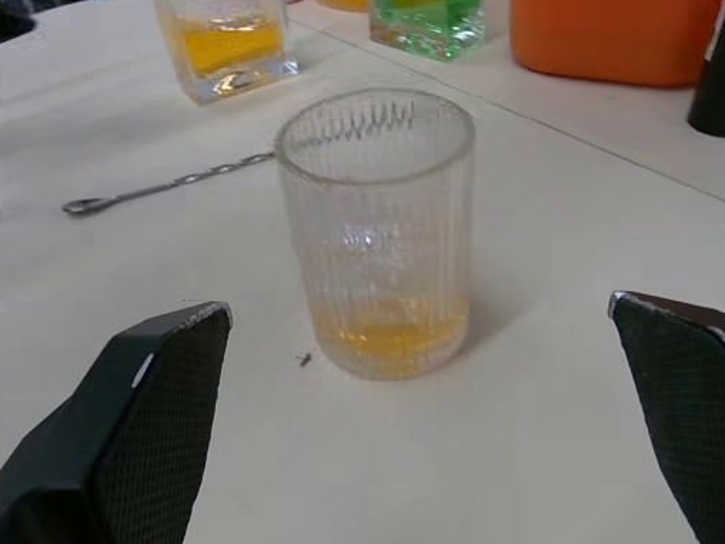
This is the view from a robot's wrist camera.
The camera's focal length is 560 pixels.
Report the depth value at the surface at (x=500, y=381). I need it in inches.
8.5
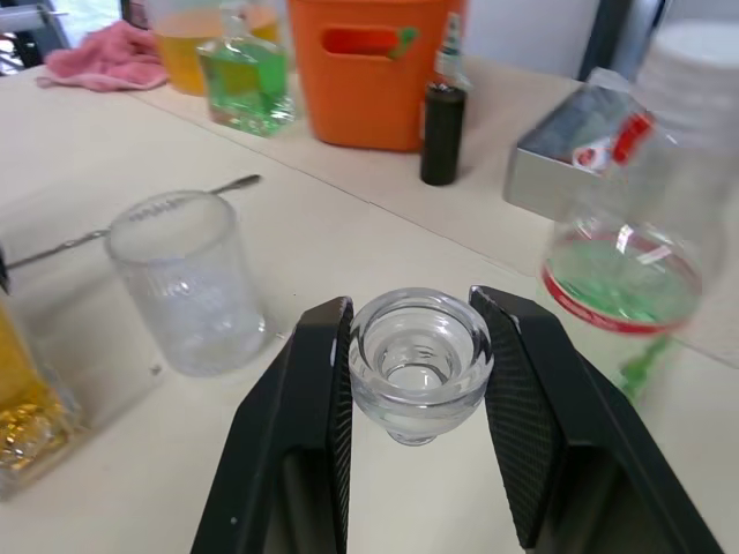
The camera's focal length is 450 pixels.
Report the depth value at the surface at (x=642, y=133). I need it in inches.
5.9
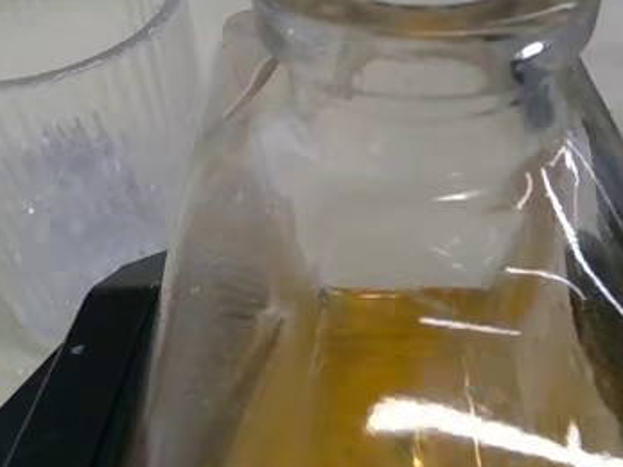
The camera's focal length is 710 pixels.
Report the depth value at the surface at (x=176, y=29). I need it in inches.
6.1
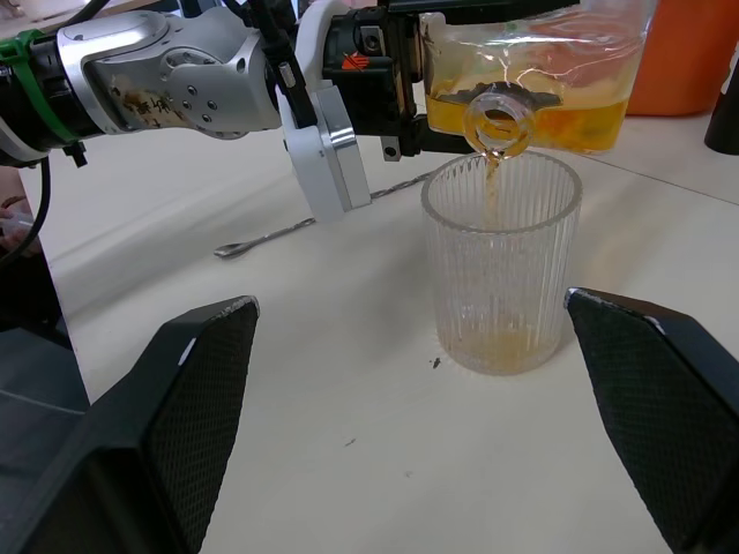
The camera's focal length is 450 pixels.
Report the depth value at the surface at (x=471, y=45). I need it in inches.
7.4
